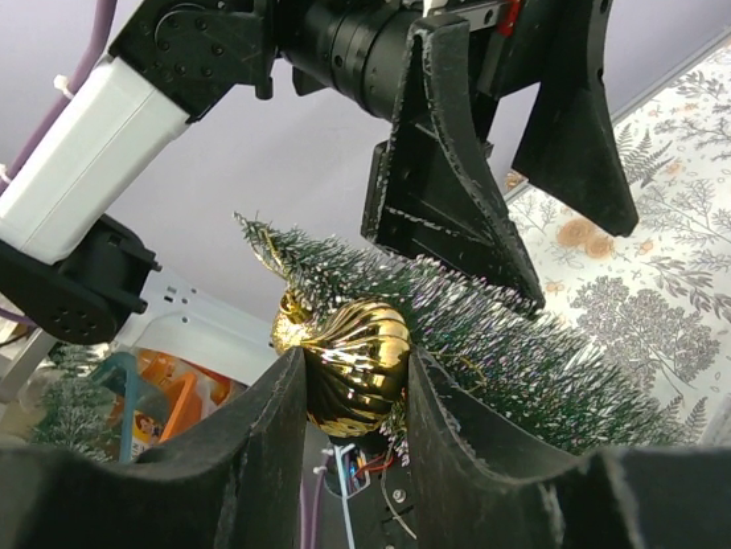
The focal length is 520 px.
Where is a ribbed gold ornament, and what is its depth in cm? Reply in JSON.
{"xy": [358, 353], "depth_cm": 13.3}
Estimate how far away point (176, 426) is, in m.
0.65
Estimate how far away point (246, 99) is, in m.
0.65
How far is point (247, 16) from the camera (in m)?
0.25
